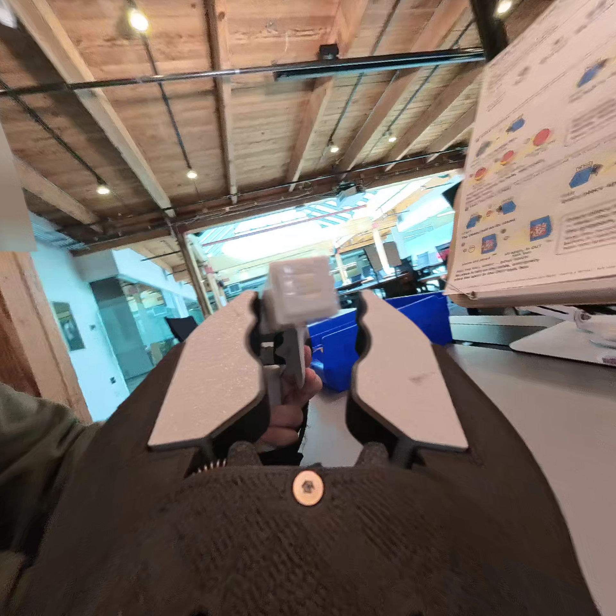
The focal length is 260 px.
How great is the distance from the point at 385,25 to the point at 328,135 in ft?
5.74

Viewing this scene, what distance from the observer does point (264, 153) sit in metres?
4.43

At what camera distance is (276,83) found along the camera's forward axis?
10.288ft

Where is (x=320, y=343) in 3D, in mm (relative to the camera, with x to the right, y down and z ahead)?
(30, 88, 641)

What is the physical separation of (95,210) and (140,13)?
3481mm

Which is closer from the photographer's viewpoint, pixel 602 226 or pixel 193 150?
pixel 602 226

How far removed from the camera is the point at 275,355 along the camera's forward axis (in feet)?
0.84

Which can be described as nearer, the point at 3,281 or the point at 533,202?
the point at 533,202

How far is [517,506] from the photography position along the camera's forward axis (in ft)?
0.17

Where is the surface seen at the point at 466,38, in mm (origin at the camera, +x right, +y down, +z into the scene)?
(2062, -3512, 3366)

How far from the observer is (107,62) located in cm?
233.9

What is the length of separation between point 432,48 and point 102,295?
6391mm

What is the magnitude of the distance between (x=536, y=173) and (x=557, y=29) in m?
0.22

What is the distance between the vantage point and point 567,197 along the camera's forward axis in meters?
0.29

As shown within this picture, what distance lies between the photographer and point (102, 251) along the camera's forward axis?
4.83 meters

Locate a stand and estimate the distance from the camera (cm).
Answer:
(540, 166), 32.4 cm

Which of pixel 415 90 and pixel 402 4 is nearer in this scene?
pixel 402 4

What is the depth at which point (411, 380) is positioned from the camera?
0.08 meters
